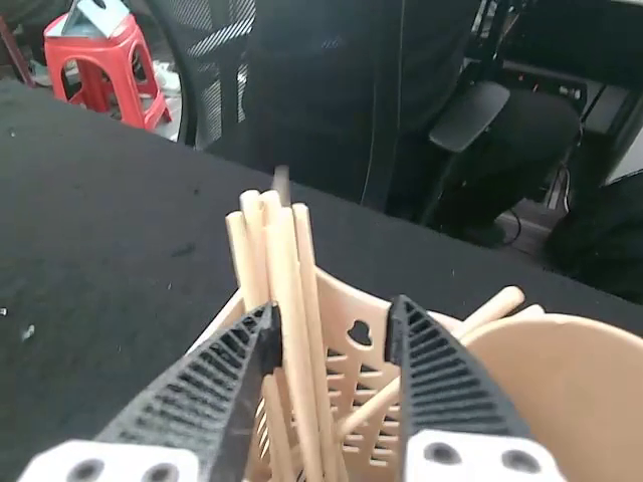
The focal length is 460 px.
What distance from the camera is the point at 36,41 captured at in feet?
4.145

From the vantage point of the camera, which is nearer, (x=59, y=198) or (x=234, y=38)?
(x=59, y=198)

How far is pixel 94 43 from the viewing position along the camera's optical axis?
1116mm

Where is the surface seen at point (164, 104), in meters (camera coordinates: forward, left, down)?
(1.315, 0.435, -0.374)

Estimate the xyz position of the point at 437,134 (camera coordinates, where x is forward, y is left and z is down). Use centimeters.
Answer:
(57.9, -15.4, -12.8)

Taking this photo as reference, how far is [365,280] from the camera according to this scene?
1.132ft

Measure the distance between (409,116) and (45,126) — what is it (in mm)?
410

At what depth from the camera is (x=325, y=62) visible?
0.531 meters

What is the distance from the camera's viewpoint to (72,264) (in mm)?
356

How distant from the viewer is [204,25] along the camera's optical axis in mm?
652

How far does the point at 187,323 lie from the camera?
1.051ft

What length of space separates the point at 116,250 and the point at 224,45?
442 millimetres

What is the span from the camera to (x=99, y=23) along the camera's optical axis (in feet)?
3.649

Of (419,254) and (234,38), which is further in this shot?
(234,38)

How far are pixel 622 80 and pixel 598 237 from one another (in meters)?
0.438

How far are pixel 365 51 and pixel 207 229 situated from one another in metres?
0.274

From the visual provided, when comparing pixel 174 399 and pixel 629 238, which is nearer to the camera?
pixel 174 399

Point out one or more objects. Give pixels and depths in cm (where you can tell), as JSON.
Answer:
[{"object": "basket", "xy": [342, 367], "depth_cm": 18.7}, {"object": "upright chopsticks", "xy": [276, 261]}, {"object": "cup", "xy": [563, 403]}]
